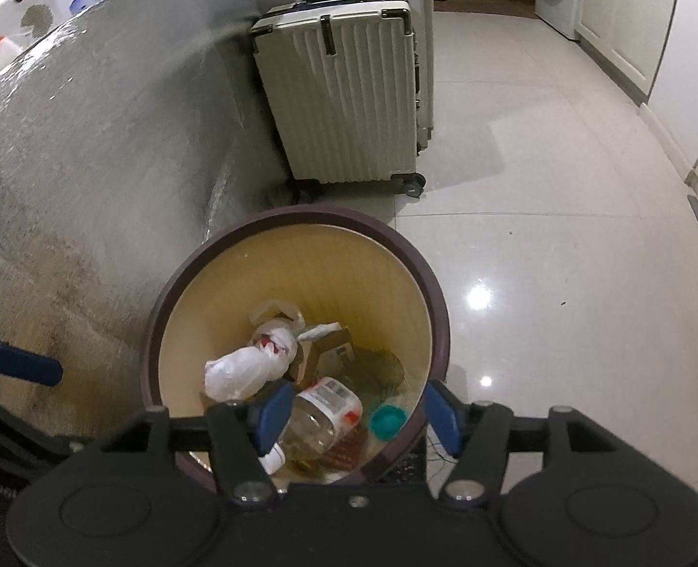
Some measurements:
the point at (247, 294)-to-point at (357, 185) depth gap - 65.9 cm.
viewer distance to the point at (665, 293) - 69.5 cm.
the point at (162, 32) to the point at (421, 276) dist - 47.4 cm.
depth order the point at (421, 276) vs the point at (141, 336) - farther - The point at (141, 336).
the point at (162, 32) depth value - 35.8 cm.
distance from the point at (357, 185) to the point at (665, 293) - 94.1 cm.
